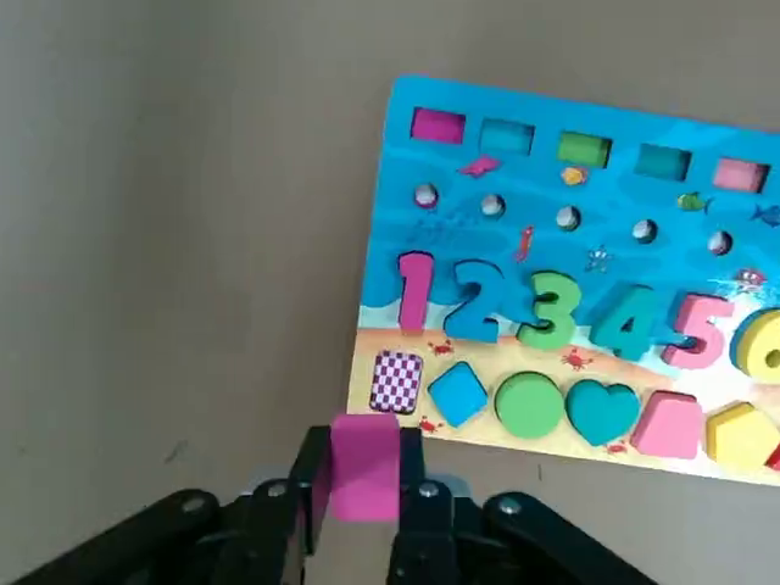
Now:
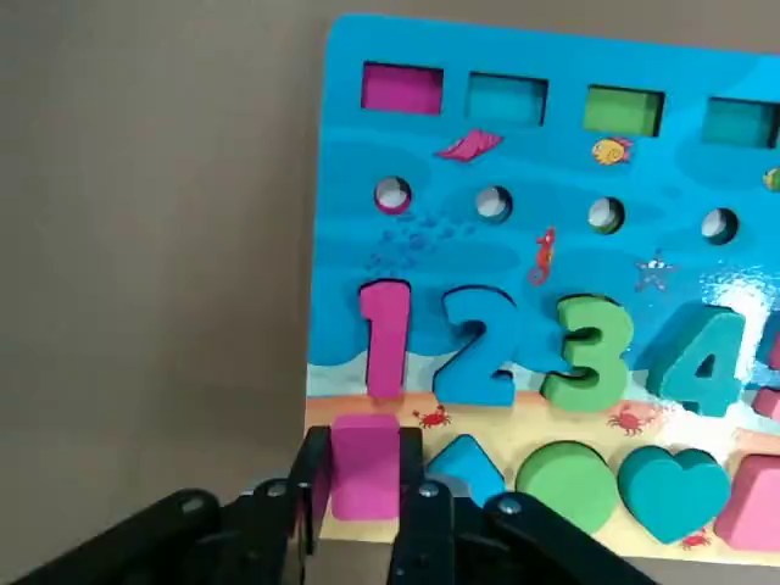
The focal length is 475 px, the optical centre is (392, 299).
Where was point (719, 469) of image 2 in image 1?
[635, 399]
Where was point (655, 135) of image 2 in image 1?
[604, 167]
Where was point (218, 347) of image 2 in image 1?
[300, 290]
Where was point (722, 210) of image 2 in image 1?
[648, 220]
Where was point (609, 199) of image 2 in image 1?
[572, 208]
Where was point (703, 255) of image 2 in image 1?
[633, 250]
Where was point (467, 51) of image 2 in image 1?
[482, 104]
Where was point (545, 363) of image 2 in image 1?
[520, 316]
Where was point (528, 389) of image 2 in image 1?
[508, 333]
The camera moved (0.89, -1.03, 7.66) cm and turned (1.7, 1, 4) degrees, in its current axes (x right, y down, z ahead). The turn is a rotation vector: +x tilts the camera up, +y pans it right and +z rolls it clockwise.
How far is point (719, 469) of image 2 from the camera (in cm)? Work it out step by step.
In image 1: (635, 399)
Lens distortion: small
Without the rotation = (635, 399) rotated by (-1.7, -1, -4) degrees = (633, 396)
Shift in x = 633 − 719 = -86 px
Pixels from centre = 633 − 392 = 241 px
Depth = (focal length × move right − pixels from centre × move ahead) ÷ shift = (475 × 0.89 − 241 × 7.66) ÷ (-86) = (422.75 − 1846.06) ÷ (-86) = -1423.31 ÷ (-86) = 16.6 cm
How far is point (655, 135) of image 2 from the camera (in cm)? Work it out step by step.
In image 1: (604, 167)
Lens distortion: small
Without the rotation = (604, 167) rotated by (-1.7, -1, -4) degrees = (583, 169)
Shift in x = 583 − 655 = -72 px
Pixels from centre = 583 − 392 = 191 px
Depth = (focal length × move right − pixels from centre × move ahead) ÷ shift = (475 × 0.89 − 191 × 7.66) ÷ (-72) = (422.75 − 1463.06) ÷ (-72) = -1040.31 ÷ (-72) = 14.4 cm
